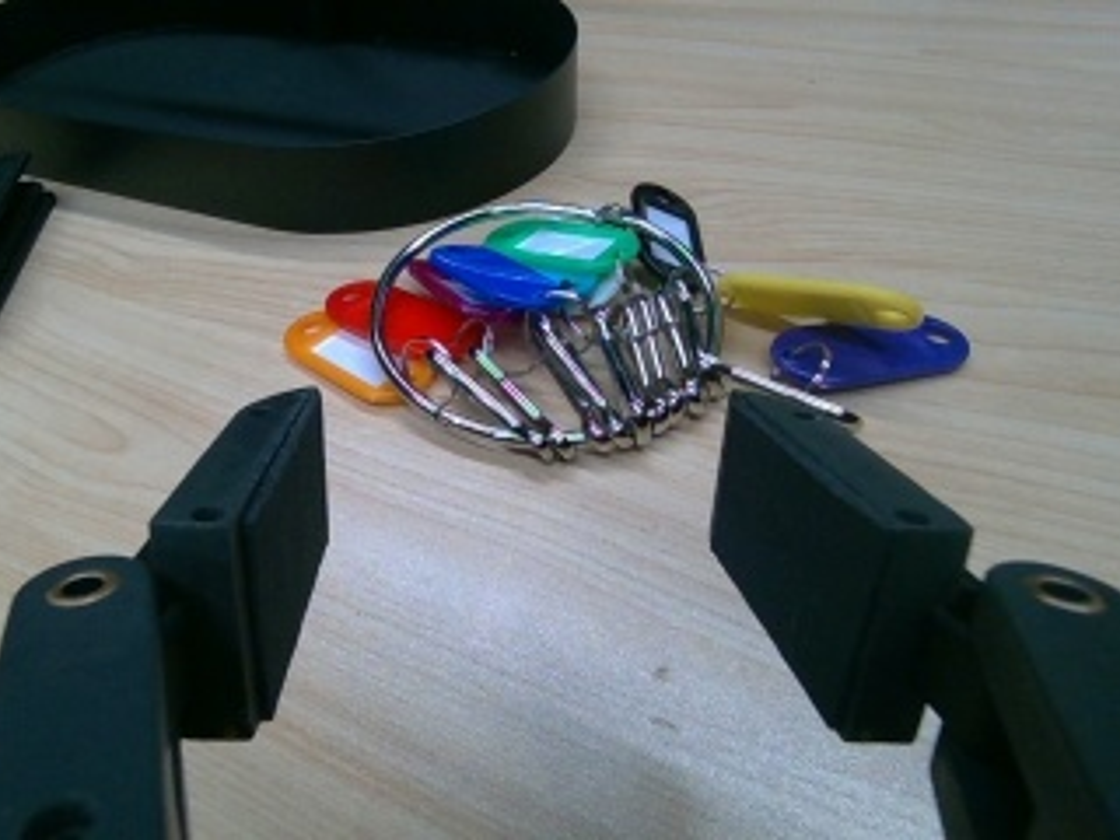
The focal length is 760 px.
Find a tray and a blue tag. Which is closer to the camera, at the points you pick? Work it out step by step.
Tray: pixel (316, 117), depth: about 30.7 cm
Blue tag: pixel (831, 358), depth: about 17.6 cm
Compare the depths: 17.6 < 30.7
Closer: blue tag
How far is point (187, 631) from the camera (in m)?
0.071
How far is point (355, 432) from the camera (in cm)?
18.3
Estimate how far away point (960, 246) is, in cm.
21.3
